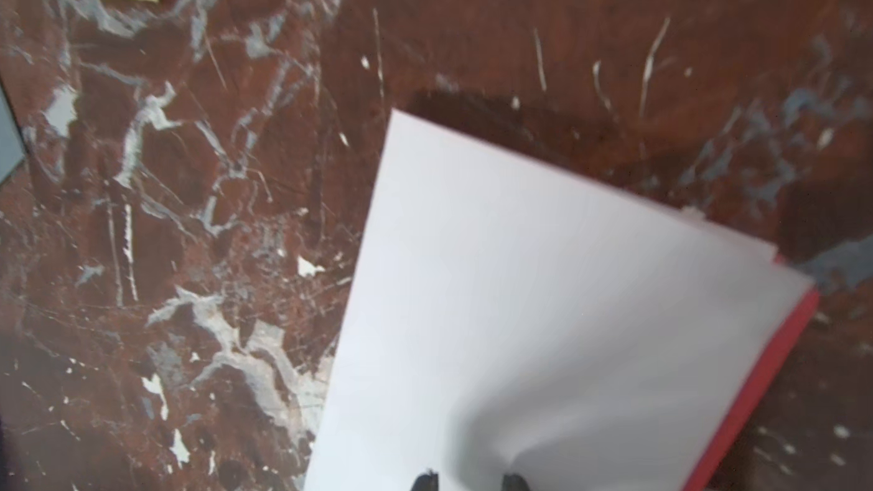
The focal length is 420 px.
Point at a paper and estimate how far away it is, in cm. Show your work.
Pixel: (560, 327)
Edge pixels: (339, 345), (706, 476)
Span in the image = √((706 − 339)² + (476 − 345)²) = 390 px
Real span ≈ 9.1 cm
Distance = focal length × real span / span in the image = 420 × 9.1 / 390 = 9.8 cm
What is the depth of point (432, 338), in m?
0.105
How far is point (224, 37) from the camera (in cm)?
12.0
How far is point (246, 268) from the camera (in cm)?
13.0
